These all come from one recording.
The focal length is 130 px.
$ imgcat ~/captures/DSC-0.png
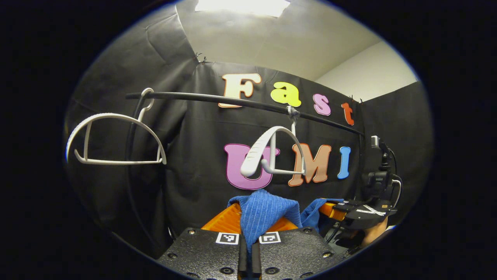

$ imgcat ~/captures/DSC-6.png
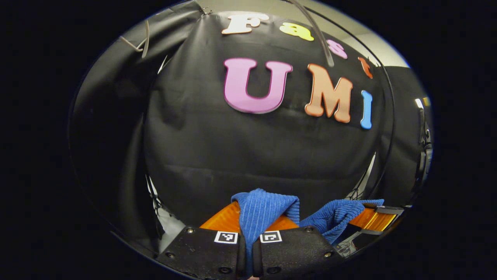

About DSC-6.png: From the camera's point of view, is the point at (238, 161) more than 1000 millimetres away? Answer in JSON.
{"answer": false}
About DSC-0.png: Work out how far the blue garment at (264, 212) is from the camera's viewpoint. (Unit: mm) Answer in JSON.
{"answer_mm": 92}
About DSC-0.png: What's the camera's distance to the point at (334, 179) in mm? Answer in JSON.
{"answer_mm": 714}
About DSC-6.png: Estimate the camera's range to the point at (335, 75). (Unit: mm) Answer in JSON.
{"answer_mm": 450}
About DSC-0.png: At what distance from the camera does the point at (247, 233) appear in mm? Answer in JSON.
{"answer_mm": 70}
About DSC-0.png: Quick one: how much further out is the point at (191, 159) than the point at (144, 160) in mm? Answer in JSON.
{"answer_mm": 231}
